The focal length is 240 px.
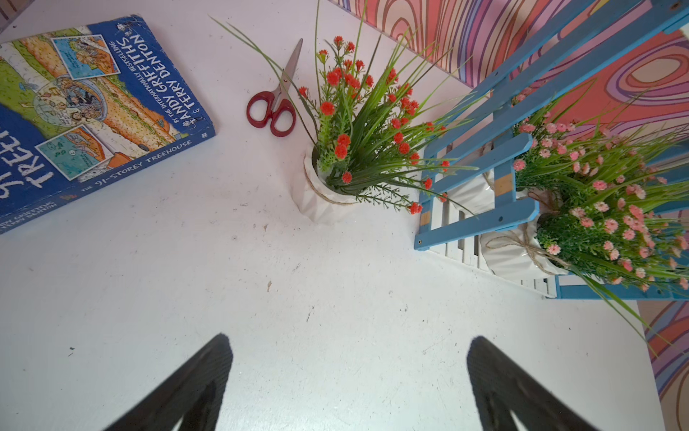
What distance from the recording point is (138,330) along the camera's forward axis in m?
0.23

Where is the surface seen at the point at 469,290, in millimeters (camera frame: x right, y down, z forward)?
(195, 108, 377)

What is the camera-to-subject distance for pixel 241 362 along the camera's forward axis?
0.25 m

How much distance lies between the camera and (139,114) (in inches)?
9.72

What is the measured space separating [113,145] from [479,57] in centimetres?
62.9

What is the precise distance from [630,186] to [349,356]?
1.159 feet

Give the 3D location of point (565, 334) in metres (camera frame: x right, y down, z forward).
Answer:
(0.390, 0.196, 0.427)

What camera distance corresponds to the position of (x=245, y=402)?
9.45 inches

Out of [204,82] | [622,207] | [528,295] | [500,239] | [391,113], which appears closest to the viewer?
[391,113]

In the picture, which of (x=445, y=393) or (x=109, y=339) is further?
(x=445, y=393)

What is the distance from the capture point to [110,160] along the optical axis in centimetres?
23.0

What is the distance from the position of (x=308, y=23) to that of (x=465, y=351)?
21.22 inches

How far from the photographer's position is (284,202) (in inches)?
12.05

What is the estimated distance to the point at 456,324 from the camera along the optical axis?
0.35m

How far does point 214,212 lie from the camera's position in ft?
0.90

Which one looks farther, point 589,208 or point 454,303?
point 454,303

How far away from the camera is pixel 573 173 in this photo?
0.32 m

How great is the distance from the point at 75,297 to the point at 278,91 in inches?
11.88

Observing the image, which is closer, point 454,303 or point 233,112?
point 233,112

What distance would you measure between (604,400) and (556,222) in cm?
36.9

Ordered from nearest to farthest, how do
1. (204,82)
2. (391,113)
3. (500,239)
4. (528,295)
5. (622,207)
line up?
(391,113) < (622,207) < (204,82) < (500,239) < (528,295)

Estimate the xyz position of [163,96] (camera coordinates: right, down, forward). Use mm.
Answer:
(-196, -120, 259)

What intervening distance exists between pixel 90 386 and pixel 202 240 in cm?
13.8
